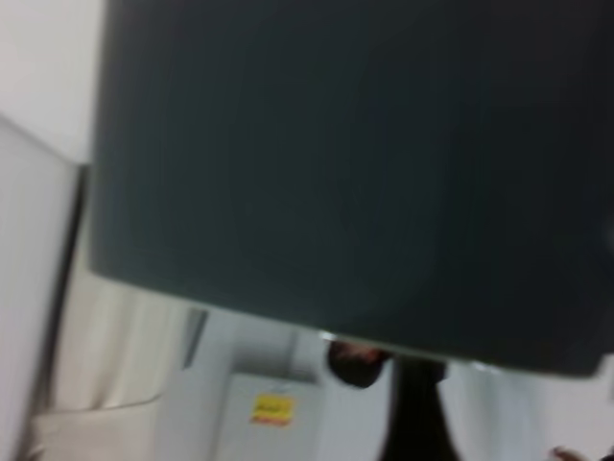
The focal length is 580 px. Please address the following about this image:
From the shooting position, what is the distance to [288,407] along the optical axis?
3143 mm

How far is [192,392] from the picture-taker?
10.339ft

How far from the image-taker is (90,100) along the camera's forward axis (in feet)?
1.32

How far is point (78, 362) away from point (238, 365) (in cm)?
239.9

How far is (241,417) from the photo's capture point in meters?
3.13

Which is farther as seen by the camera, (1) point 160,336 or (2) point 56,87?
(1) point 160,336

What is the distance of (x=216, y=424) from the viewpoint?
3.13 meters

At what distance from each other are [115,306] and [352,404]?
8.281 feet

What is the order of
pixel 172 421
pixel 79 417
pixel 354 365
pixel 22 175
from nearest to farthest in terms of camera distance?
pixel 22 175 → pixel 79 417 → pixel 354 365 → pixel 172 421

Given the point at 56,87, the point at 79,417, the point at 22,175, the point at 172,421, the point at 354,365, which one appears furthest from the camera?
the point at 172,421

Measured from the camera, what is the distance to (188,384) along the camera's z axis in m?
3.16

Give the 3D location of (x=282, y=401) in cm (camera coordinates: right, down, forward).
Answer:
(-10.5, 89.2, 314.4)

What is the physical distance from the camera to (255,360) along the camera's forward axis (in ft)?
10.38

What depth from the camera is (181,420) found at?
3.14 metres

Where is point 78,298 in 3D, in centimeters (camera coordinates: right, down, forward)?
(-31.3, 8.7, 82.2)

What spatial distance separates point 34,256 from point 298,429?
8.721ft

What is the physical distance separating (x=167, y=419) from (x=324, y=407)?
84.5 cm

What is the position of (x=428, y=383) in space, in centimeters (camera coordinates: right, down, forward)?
(2.3, 2.7, 10.8)

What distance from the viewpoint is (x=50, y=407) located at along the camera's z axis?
0.83m

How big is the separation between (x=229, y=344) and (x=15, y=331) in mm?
2515

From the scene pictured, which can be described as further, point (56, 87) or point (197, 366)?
point (197, 366)

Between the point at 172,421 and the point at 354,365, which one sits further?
the point at 172,421

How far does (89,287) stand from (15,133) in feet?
1.02
